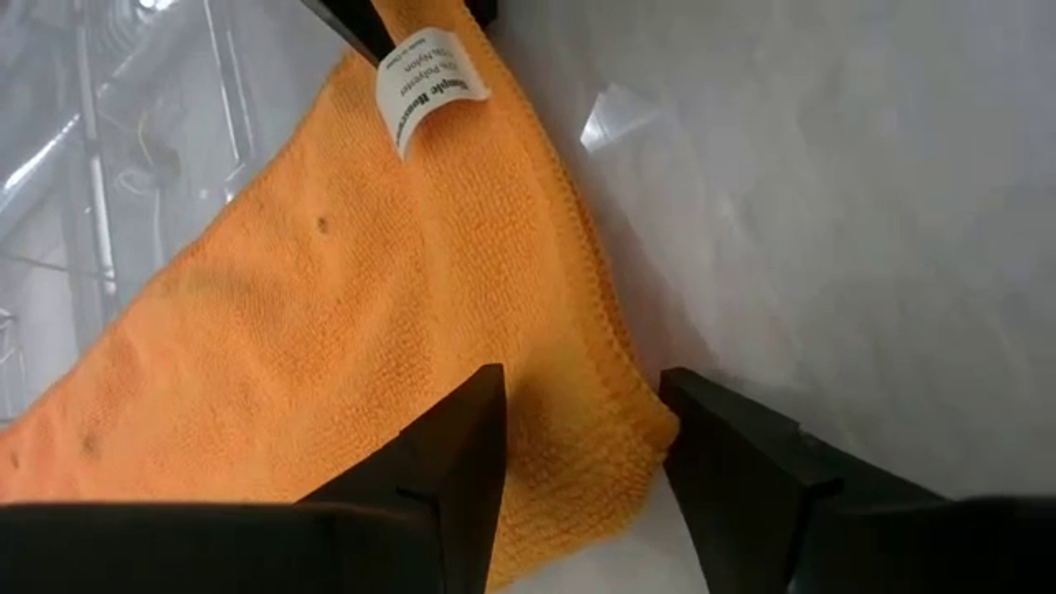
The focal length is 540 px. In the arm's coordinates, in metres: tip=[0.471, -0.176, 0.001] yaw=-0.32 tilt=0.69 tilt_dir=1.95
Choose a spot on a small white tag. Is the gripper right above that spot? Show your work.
Small white tag: at (426, 73)
Spot straight below the gripper: (581, 394)
Gap right in the picture: about -0.025 m
Gap up in the picture: about 0.067 m
Picture right, in the arm's axes = (cos(yaw), sin(yaw)) = (cos(-0.32), sin(-0.32)) = (0.949, -0.315)
Picture up, in the arm's axes = (-sin(yaw), cos(yaw)) = (0.315, 0.949)
Move = gap right * picture right + gap up * picture up = -0.025 * (0.949, -0.315) + 0.067 * (0.315, 0.949) = (-0.003, 0.071) m
Goal = tip + move = (0.471, -0.176) + (-0.003, 0.071) = (0.468, -0.105) m
Length of the move = sqrt((-0.003)^2 + 0.071^2) = 0.071 m
Lined up (within 0.02 m)? 0.071 >= 0.02, so no
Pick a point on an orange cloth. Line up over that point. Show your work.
Orange cloth: at (386, 273)
Spot straight below the gripper: (581, 394)
Gap right in the picture: about -0.050 m
Gap up in the picture: about 0.030 m
Picture right, in the arm's axes = (cos(yaw), sin(yaw)) = (cos(-0.32), sin(-0.32)) = (0.949, -0.315)
Picture up, in the arm's axes = (-sin(yaw), cos(yaw)) = (0.315, 0.949)
Move = gap right * picture right + gap up * picture up = -0.050 * (0.949, -0.315) + 0.030 * (0.315, 0.949) = (-0.038, 0.044) m
Goal = tip + move = (0.471, -0.176) + (-0.038, 0.044) = (0.433, -0.132) m
Length of the move = sqrt((-0.038)^2 + 0.044^2) = 0.058 m
Lined up before moving (within 0.02 m)? 0.058 >= 0.02, so no
